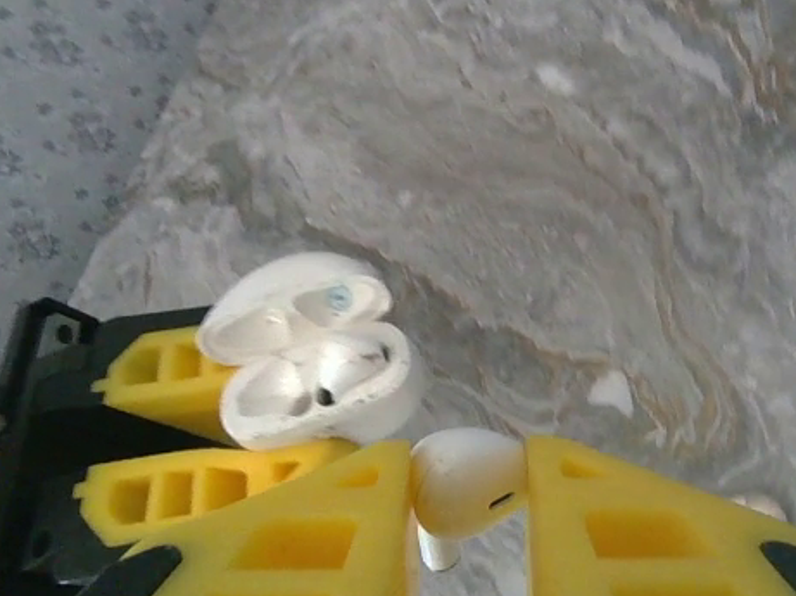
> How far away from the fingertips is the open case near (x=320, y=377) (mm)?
73
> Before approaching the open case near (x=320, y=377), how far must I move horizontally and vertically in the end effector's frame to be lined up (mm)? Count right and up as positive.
(-34, -29)
